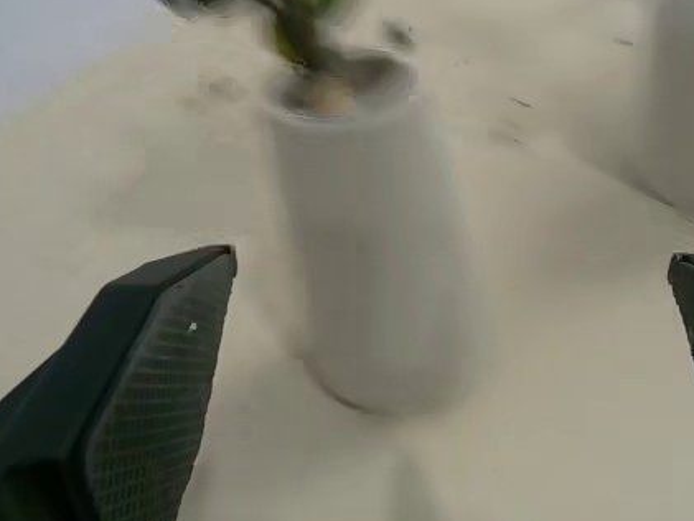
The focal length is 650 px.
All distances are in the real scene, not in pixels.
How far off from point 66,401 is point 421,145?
0.17m

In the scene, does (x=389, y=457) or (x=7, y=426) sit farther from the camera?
(x=389, y=457)

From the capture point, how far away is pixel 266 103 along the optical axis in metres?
0.21

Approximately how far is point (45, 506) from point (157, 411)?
0.60 inches

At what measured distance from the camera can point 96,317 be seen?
74mm

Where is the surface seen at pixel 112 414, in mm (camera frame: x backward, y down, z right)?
(-65, 15, -22)

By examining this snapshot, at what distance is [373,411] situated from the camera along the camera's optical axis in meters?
0.27

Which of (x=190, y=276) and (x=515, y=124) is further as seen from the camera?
(x=515, y=124)

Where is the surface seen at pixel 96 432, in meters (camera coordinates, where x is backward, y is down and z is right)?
(-0.062, 0.016, -0.023)

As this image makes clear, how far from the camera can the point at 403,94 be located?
0.21 metres

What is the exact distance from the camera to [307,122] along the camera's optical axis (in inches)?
8.15

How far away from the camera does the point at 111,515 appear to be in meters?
0.07

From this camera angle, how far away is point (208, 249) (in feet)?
0.33

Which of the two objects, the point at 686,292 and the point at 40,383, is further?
the point at 686,292

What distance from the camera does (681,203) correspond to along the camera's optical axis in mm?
315

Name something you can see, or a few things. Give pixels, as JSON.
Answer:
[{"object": "tall vase", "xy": [375, 246]}]
